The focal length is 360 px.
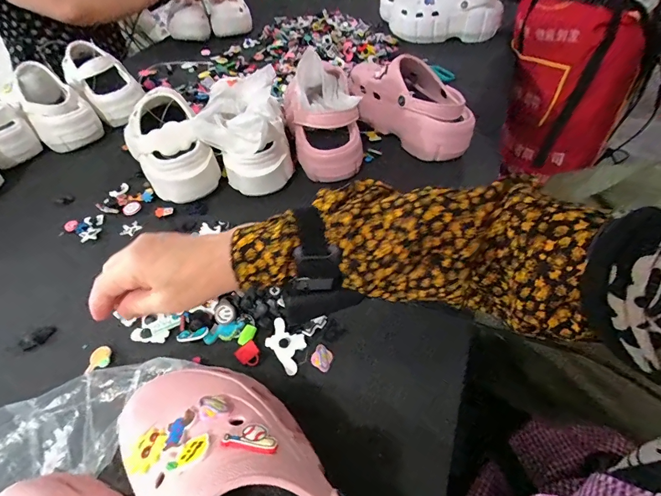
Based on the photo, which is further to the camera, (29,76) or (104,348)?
(29,76)

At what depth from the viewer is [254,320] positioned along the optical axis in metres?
0.398

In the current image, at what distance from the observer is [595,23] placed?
69.2cm

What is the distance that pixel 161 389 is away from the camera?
282 mm

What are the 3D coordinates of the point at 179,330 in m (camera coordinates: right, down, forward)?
(-0.166, 0.091, 0.398)

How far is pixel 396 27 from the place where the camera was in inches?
40.08

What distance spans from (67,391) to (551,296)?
41.9 cm

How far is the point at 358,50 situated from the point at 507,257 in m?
0.804

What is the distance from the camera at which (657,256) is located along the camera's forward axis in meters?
0.194

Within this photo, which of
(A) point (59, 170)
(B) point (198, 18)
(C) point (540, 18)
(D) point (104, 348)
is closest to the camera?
(D) point (104, 348)

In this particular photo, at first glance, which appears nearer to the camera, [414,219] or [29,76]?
[414,219]

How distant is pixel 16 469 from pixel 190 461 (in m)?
0.180

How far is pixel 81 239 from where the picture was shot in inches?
19.98

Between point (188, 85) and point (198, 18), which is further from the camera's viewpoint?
point (198, 18)

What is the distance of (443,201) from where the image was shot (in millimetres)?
285

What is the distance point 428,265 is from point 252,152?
317mm

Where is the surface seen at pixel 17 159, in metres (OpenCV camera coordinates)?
(-0.552, -0.156, 0.635)

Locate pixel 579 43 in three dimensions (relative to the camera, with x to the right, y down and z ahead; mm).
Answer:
(526, -433, 760)

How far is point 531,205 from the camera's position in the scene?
25.0 centimetres

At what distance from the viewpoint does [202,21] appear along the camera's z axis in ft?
3.508

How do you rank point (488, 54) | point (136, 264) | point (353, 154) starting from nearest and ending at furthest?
point (136, 264)
point (353, 154)
point (488, 54)

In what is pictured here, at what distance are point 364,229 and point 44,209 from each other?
21.52 inches

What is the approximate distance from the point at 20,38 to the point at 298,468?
1363 millimetres
